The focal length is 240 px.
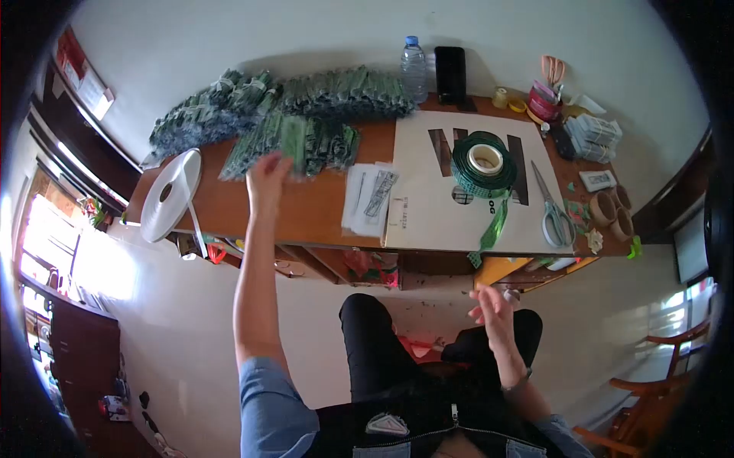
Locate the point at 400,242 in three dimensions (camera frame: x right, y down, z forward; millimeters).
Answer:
(61, 34, 417)

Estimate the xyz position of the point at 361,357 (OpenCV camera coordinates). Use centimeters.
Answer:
(-1.2, 33.5, 52.1)

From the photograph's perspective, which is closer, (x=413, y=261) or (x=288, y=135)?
(x=288, y=135)

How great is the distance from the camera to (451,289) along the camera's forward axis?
1.089 m

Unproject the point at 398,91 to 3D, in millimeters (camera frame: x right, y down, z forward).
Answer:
(83, -335, 524)

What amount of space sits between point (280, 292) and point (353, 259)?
16.06 inches

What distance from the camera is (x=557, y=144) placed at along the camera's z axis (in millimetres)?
448

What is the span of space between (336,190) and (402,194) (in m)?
0.144

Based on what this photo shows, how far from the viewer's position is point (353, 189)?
481 mm

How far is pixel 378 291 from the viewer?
43.87 inches

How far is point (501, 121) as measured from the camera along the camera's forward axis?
50.9cm

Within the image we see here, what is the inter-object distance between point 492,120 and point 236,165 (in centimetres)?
68.3

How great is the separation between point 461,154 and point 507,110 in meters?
0.282

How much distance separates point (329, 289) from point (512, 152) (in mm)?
1012

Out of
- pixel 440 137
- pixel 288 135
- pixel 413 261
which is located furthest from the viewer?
pixel 413 261

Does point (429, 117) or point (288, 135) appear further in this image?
point (429, 117)

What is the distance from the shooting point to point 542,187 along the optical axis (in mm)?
405

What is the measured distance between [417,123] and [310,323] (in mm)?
916

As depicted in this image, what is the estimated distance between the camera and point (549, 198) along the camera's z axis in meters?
0.391

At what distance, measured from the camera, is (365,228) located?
44.4cm

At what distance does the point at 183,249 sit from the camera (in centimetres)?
101.5

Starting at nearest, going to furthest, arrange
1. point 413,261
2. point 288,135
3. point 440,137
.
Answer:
point 288,135 < point 440,137 < point 413,261
